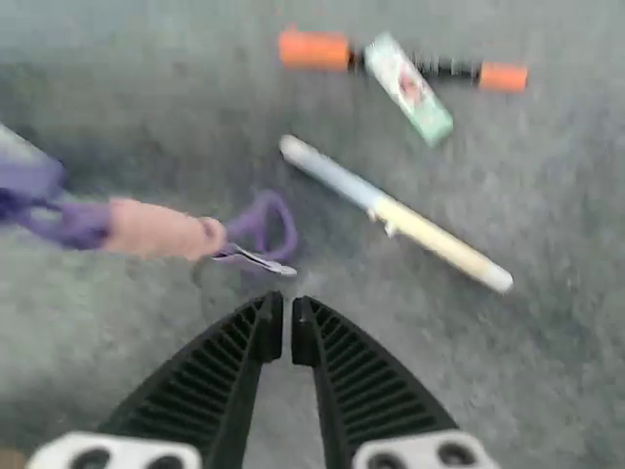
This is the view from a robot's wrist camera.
The white pen at x=391, y=210 — depth? [cm]
Approx. 23.4 cm
The spot at pixel x=462, y=84 — depth? [cm]
Approx. 24.0 cm
The spot at pixel x=488, y=22 — depth? [cm]
Approx. 24.4 cm
